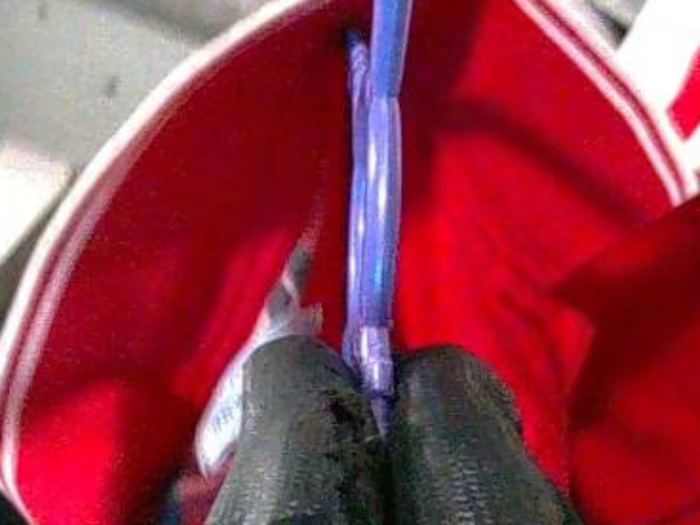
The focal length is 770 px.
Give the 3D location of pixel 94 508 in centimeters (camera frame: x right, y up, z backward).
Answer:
(-6.0, -5.8, -17.7)

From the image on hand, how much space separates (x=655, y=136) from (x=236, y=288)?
0.113 meters

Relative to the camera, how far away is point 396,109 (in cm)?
9.9

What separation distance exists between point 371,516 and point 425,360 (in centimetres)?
2.4

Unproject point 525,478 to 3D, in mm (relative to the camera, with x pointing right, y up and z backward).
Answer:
(15, -18, -64)

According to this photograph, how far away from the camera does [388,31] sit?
0.099 meters

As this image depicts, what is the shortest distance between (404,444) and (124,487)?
0.130 m

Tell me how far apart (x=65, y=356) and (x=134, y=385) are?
1.8 cm

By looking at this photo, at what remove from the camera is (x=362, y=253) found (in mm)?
95

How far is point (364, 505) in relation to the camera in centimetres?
6.4

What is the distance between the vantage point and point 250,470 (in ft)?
0.216

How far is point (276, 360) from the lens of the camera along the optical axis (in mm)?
81

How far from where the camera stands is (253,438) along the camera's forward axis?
2.75 inches

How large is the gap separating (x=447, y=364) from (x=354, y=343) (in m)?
0.012

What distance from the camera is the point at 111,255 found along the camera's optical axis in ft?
0.589

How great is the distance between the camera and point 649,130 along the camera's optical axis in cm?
20.0

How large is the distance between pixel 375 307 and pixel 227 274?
10.4 centimetres

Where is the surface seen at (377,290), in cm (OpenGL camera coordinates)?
(0.3, -0.3, -9.3)
